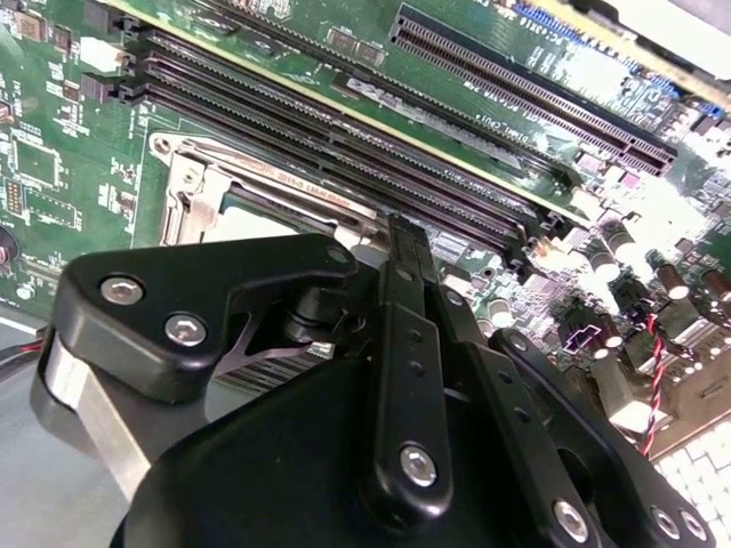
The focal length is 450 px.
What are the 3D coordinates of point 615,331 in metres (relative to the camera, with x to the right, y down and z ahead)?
(0.095, 0.023, 0.170)

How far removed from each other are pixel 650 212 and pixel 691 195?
1.2 cm

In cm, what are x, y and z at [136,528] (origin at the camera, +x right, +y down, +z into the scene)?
(-2.6, 2.9, 5.1)

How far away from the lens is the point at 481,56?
119mm

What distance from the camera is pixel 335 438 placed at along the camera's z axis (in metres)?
0.07

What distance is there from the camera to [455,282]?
6.68 inches

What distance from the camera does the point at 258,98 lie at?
0.14 meters

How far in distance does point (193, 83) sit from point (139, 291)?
0.09 m

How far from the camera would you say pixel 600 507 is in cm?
8.6

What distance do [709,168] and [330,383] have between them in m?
0.14

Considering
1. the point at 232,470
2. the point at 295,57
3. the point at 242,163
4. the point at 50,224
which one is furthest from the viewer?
the point at 50,224

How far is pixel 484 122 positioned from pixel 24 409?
21.5 cm

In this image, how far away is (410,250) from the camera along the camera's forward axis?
0.476 ft

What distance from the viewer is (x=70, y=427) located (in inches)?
3.11

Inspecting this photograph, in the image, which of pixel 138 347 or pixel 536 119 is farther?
pixel 536 119

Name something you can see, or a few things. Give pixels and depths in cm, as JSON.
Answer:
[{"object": "cpu cover", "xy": [187, 190], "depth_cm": 16.0}]

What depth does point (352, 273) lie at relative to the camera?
11.5cm

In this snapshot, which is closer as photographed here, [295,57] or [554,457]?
[554,457]
